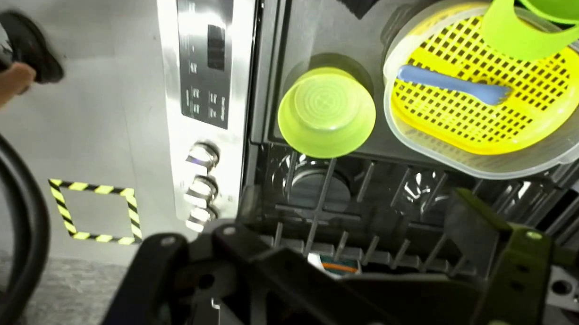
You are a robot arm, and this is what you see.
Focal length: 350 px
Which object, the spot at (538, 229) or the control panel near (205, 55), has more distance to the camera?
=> spot at (538, 229)
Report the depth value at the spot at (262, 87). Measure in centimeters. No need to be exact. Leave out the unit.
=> 45
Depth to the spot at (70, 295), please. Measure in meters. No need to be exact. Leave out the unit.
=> 2.44
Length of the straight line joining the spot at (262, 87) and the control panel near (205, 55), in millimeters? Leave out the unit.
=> 91
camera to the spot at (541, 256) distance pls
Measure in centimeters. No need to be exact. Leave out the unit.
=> 10
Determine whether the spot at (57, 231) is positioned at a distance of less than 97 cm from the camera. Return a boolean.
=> false
